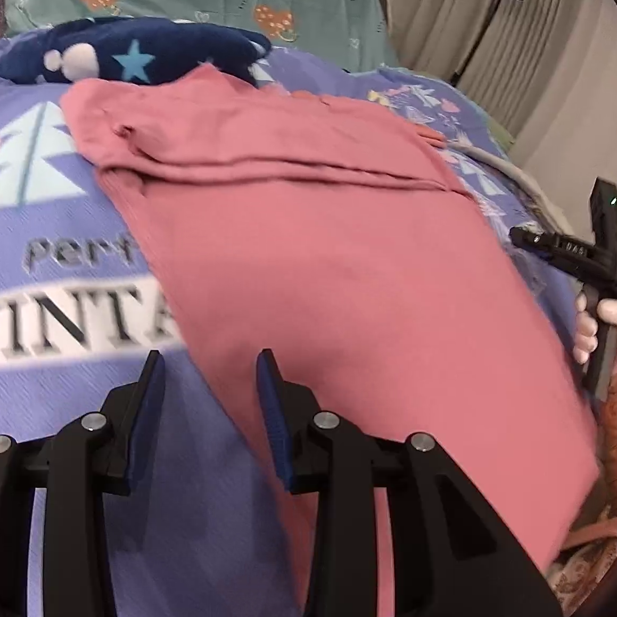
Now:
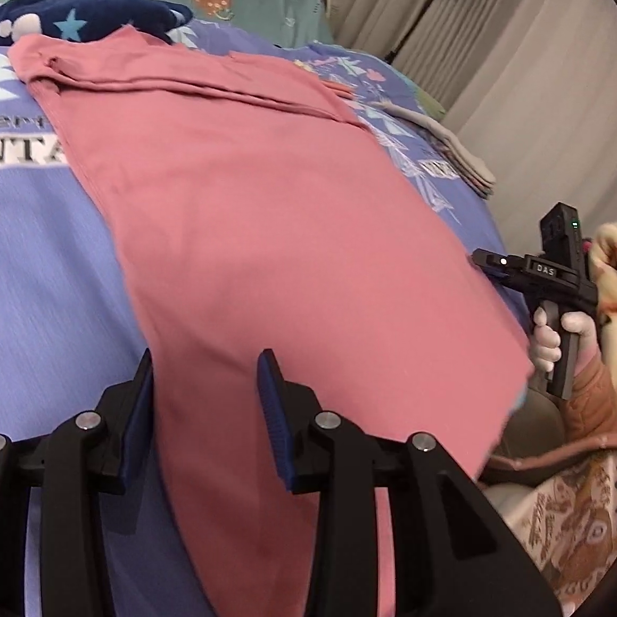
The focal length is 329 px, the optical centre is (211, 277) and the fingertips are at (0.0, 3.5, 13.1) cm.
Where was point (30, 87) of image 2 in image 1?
[101, 179]
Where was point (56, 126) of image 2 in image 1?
[153, 263]
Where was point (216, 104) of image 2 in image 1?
[339, 193]
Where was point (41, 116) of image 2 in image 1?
[125, 235]
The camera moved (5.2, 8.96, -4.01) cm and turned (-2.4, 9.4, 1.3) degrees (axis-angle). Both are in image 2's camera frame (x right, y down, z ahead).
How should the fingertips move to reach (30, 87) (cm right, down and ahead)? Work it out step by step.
In image 1: (101, 179)
Lens distortion: too large to triangulate
Depth ~ 19.7 cm
Right of the camera ~ -14.2 cm
Down from the camera ~ -14.9 cm
Offset = (right, down, depth) - fingertips = (-14.2, -14.9, 19.7) - (0.0, 3.5, 13.1) = (-14.2, -18.4, 6.6) cm
Is that point where the fingertips would close? no
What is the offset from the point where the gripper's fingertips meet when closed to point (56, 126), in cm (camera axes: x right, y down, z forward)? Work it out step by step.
In image 1: (153, 263)
Lens distortion: too large to triangulate
Depth ~ 18.5 cm
Right of the camera ~ -10.4 cm
Down from the camera ~ -10.1 cm
Offset = (right, down, depth) - fingertips = (-10.4, -10.1, 18.5) - (0.0, 3.5, 13.1) = (-10.4, -13.6, 5.4) cm
Is that point where the fingertips would close? no
